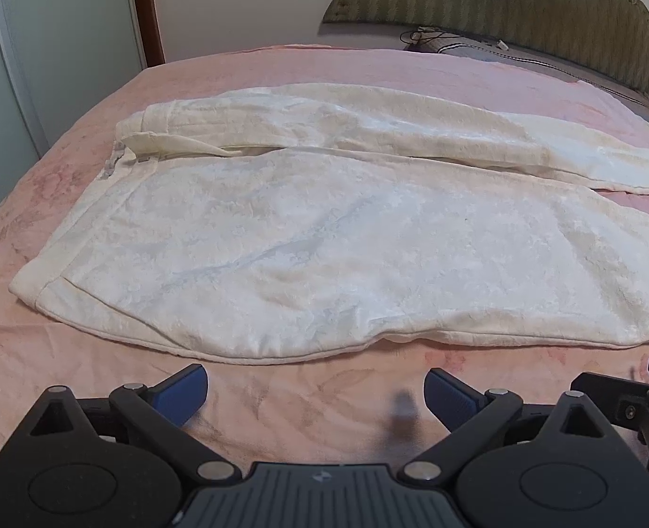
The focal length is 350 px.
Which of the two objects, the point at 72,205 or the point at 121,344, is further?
the point at 72,205

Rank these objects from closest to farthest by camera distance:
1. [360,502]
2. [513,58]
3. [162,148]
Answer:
[360,502] → [162,148] → [513,58]

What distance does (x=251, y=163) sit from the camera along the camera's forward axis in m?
0.29

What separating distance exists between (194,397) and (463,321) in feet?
0.47

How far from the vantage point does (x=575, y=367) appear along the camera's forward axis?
0.17 m

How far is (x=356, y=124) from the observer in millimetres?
333

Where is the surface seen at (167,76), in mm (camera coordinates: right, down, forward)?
(-266, -323, 493)

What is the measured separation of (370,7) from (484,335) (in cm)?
146.0

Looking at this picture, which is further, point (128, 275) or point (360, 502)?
point (128, 275)

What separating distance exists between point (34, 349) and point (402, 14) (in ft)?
5.15

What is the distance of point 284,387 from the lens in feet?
0.54

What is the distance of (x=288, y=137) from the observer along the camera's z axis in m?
0.33

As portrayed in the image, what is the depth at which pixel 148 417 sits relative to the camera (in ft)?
0.24

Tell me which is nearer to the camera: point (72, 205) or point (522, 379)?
point (522, 379)

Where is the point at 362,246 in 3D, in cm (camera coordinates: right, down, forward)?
(2.5, -1.2, 22.9)

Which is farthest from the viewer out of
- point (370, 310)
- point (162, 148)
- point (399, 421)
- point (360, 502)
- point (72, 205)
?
point (162, 148)

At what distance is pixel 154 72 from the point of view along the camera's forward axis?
0.52 m

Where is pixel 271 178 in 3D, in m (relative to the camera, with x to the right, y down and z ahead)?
(-0.043, -0.070, 0.279)

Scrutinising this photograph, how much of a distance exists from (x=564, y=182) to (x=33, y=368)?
49.2 cm

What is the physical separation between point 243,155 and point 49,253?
19.3cm

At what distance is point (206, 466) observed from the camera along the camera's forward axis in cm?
5.8

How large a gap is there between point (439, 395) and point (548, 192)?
271mm

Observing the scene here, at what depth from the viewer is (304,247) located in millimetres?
227
